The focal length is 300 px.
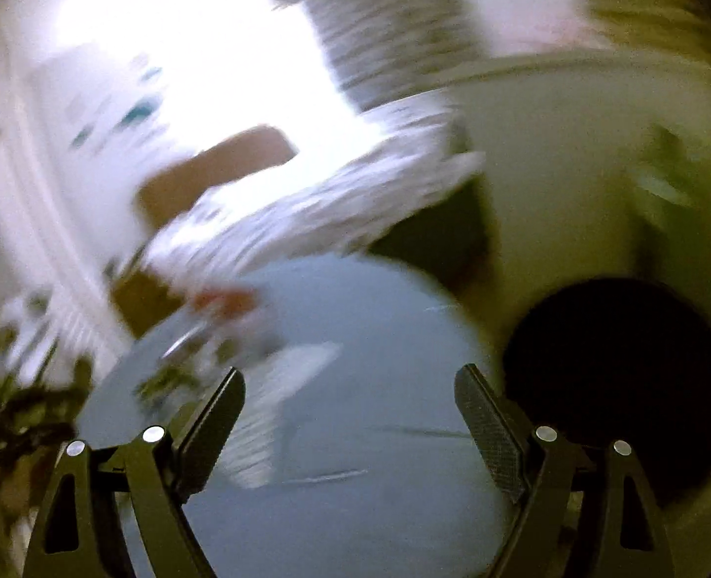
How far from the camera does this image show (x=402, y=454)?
15.5cm

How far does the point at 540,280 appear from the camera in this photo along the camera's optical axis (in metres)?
0.62

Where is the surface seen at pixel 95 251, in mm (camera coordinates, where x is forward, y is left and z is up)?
(1767, 2055, 308)

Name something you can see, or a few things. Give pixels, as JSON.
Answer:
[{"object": "black bin", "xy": [616, 379]}]

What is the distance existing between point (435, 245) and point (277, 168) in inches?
80.01

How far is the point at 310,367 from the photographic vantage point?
252 mm

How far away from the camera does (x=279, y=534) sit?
13.2 cm

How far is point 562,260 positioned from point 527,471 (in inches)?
25.34

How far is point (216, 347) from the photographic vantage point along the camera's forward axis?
1.028 feet

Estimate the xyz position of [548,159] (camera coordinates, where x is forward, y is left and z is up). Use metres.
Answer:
(0.446, -0.358, 0.240)

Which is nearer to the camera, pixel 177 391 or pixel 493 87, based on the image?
pixel 177 391

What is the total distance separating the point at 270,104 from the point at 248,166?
730 millimetres

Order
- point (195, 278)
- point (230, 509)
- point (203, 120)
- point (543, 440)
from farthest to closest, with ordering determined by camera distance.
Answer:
point (203, 120) > point (195, 278) > point (230, 509) > point (543, 440)

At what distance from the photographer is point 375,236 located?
80.0 cm

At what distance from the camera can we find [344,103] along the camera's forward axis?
205.1 centimetres

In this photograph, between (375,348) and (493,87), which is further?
(493,87)

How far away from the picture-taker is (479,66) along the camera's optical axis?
411mm

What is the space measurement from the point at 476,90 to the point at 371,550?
2.120 ft
